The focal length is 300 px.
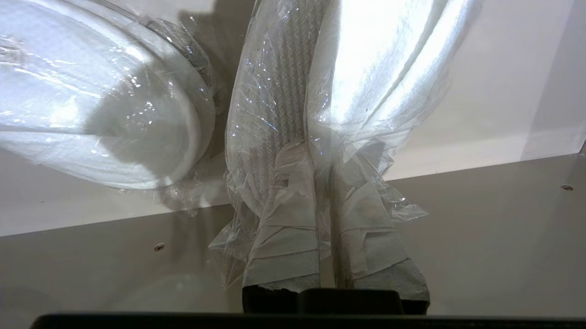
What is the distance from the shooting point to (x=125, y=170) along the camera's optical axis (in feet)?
0.646

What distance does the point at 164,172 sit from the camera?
0.202m

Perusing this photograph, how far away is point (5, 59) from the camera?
153 millimetres

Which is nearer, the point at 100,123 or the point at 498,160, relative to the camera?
the point at 100,123

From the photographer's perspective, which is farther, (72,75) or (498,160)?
(498,160)

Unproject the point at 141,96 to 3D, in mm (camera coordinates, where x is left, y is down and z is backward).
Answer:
(90, -41, -173)

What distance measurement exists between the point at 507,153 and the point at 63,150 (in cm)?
33.2

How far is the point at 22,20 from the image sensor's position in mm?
148

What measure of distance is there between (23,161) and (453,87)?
30.8cm

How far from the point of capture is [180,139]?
18.7cm

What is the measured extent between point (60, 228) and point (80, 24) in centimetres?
17.8

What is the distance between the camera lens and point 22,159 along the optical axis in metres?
0.202

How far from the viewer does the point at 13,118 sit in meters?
0.162

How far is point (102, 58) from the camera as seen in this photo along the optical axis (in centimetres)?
15.9

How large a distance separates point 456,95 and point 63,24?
24.6 centimetres

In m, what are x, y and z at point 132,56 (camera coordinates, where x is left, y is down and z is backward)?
(0.089, -0.060, -0.161)

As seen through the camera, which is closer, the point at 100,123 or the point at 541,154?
the point at 100,123

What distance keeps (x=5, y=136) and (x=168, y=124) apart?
0.293 feet

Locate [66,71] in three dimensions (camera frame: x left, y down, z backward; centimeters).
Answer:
(12.5, -5.2, -15.9)

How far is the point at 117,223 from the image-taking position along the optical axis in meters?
0.247

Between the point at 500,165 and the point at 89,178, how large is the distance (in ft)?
1.071
